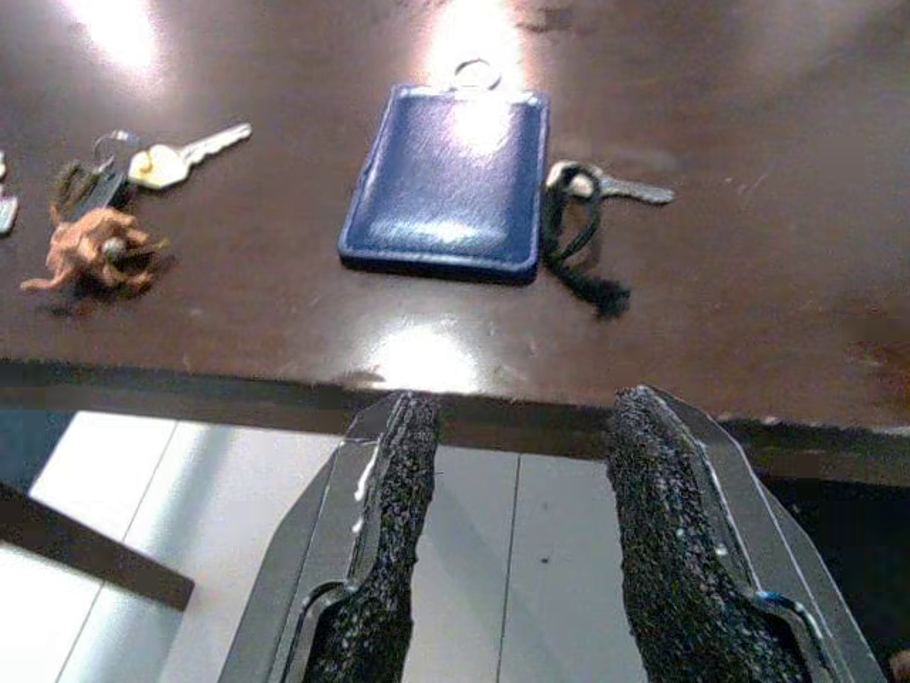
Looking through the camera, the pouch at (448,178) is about 8.6 inches away.
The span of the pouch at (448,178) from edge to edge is 2.7 inches.
